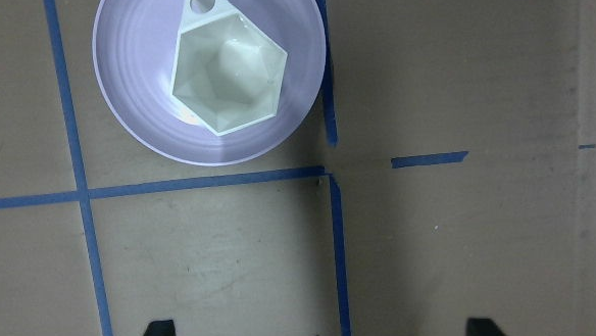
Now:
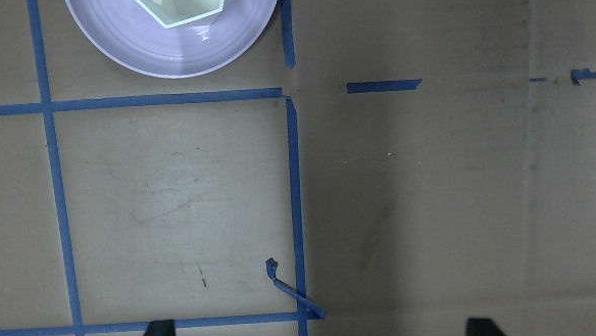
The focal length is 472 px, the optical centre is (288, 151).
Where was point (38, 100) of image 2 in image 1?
[73, 188]
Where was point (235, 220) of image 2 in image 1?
[279, 299]
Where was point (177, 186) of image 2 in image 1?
[219, 268]
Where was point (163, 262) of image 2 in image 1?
out of view
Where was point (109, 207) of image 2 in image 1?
[150, 292]
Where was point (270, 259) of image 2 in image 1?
out of view
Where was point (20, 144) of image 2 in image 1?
[57, 233]
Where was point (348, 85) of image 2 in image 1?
[393, 160]
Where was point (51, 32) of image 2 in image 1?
[85, 119]
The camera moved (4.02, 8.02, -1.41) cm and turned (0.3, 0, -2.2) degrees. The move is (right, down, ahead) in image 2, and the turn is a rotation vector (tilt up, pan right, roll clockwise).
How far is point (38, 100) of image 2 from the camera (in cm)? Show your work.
In image 1: (73, 188)
Lens distortion: small
Corrected for the turn = (73, 188) rotated by (-0.3, 0, 2.2) degrees = (72, 182)
Disparity in y = 182 - 100 = 82 px
Pixels from centre = 182 - 151 = 31 px
Depth = (focal length * move down - pixels from centre * move ahead) / disparity = (472 * 8.02 - 31 * (-1.41)) / 82 = (3785.44 - (-43.71)) / 82 = 3829.15 / 82 = 46.7 cm
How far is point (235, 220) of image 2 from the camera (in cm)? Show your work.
In image 1: (279, 299)
Lens distortion: small
Corrected for the turn = (279, 299) rotated by (-0.3, 0, 2.2) degrees = (273, 301)
Disparity in y = 301 - 220 = 81 px
Pixels from centre = 301 - 151 = 150 px
Depth = (focal length * move down - pixels from centre * move ahead) / disparity = (472 * 8.02 - 150 * (-1.41)) / 81 = (3785.44 - (-211.5)) / 81 = 3996.94 / 81 = 49.3 cm
